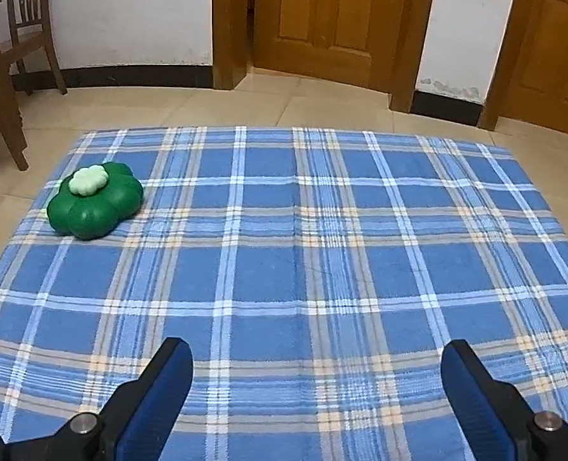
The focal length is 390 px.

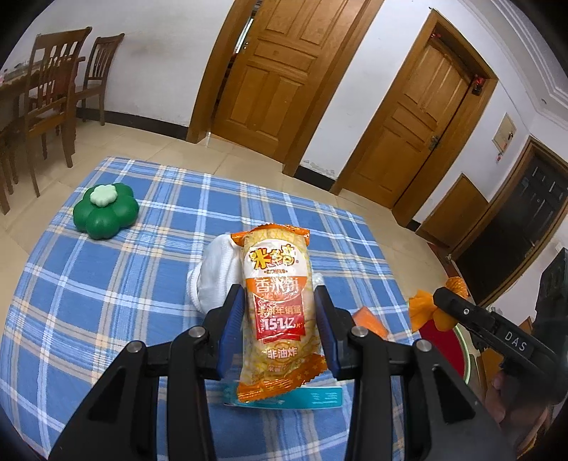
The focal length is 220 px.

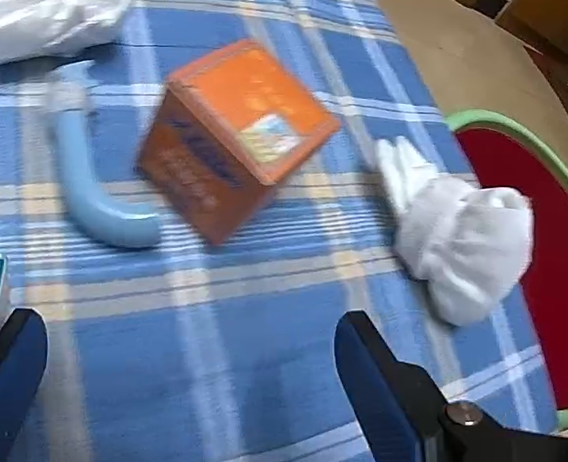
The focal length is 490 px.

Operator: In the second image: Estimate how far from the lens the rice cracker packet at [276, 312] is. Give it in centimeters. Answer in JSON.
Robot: {"answer_cm": 10}
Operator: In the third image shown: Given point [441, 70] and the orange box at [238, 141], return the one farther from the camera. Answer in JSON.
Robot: {"answer": "point [441, 70]"}
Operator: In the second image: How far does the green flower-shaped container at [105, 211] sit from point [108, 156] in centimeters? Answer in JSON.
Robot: {"answer_cm": 149}
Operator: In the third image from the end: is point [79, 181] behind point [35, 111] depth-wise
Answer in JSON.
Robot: {"answer": false}
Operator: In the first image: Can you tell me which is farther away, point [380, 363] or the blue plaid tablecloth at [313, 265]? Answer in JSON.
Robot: {"answer": "blue plaid tablecloth at [313, 265]"}
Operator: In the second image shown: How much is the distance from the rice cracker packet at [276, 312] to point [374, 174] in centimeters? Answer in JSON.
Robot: {"answer_cm": 223}
